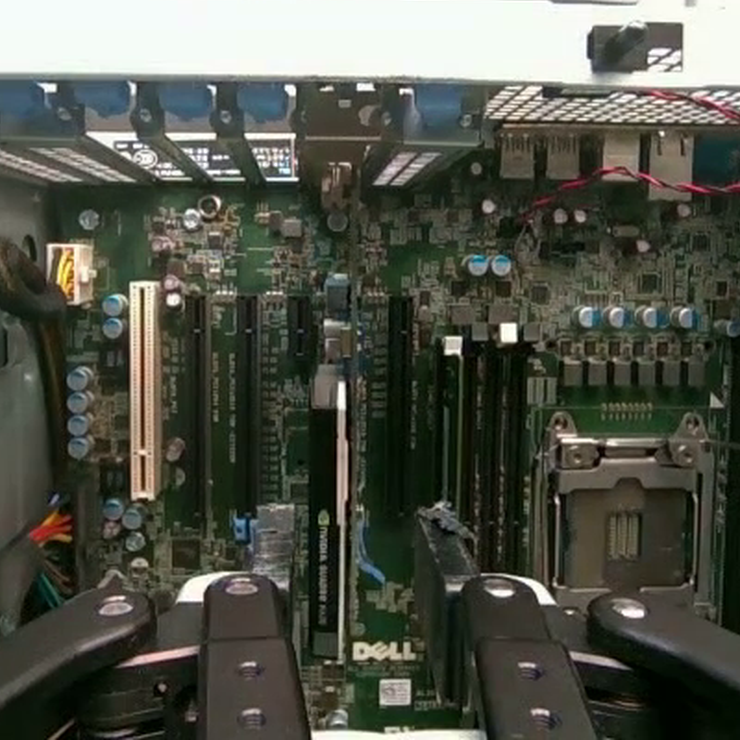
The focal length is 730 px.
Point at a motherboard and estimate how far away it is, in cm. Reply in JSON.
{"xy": [467, 313], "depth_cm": 29.5}
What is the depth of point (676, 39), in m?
0.147
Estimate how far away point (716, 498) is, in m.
0.305
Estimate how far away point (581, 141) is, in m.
0.280
